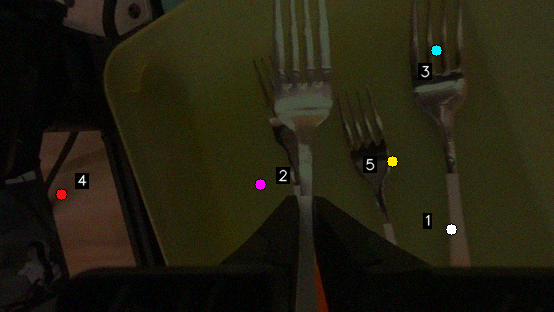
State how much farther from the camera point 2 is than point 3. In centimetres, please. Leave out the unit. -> 4.3
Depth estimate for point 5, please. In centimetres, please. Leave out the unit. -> 16.1
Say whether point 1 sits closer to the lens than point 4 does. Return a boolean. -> true
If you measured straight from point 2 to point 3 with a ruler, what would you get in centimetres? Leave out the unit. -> 12.8
